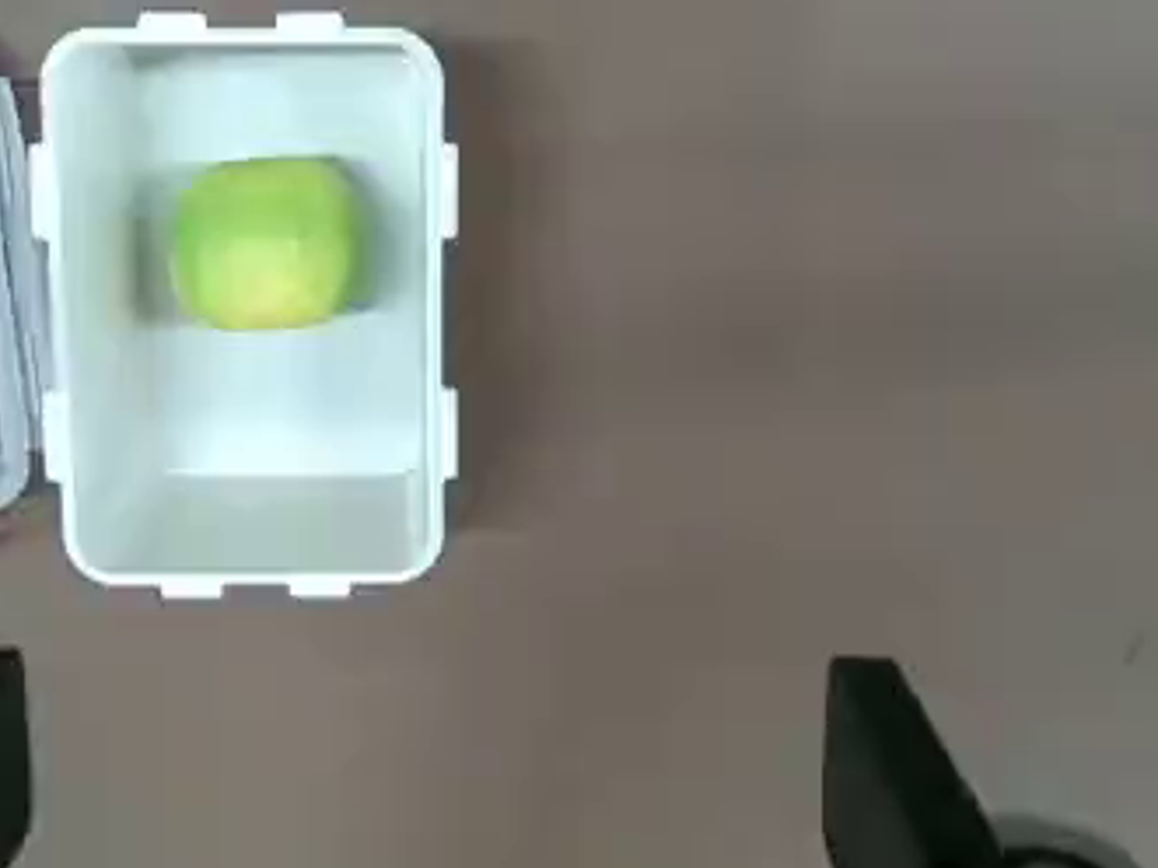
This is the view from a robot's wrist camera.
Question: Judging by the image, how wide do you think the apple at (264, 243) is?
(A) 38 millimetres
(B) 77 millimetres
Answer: B

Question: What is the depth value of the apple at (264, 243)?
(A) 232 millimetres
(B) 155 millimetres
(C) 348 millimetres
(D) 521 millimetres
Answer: D

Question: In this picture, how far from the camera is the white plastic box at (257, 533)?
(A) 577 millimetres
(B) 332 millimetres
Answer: A

